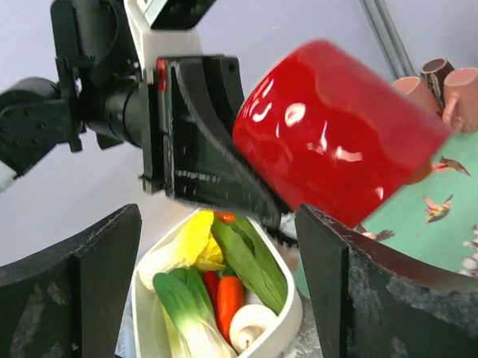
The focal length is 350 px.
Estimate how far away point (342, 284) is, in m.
0.095
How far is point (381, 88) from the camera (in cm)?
17.6
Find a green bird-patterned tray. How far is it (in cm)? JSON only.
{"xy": [461, 220], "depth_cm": 46.6}
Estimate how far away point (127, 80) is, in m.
0.281
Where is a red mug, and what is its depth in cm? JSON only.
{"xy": [335, 140], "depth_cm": 16.9}
